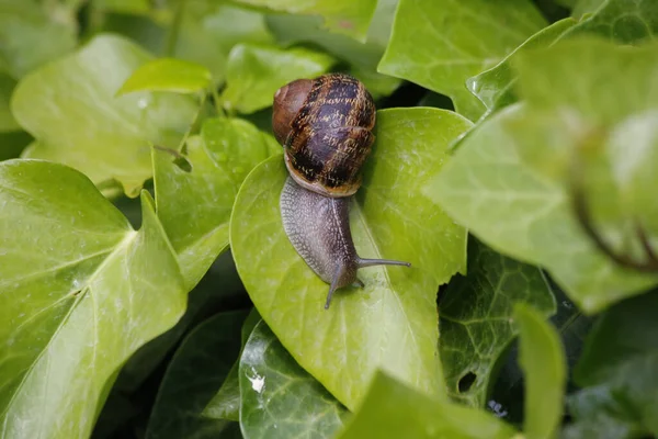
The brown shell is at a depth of 23.7 centimetres.
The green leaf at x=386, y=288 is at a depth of 22.0 centimetres.
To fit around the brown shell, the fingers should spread 3.0 centimetres.
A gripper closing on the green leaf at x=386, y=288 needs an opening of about 6.5 centimetres.
